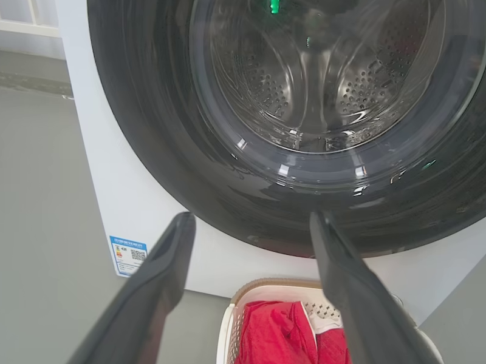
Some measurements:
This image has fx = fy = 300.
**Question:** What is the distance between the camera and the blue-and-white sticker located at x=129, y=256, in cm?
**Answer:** approx. 58.0 cm

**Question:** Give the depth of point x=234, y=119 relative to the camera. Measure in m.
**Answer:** approx. 0.403 m

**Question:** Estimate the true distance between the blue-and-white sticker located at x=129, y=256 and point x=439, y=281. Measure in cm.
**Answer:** approx. 54.1 cm

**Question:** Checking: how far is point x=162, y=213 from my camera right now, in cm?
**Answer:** approx. 49.3 cm

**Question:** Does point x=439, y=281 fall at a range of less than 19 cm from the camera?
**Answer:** no

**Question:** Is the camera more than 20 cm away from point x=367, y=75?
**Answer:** yes

